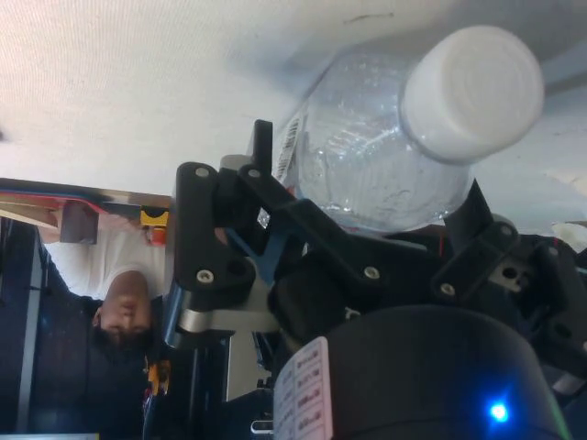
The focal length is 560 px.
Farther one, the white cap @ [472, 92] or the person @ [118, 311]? person
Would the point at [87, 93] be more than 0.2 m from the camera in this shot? Yes.
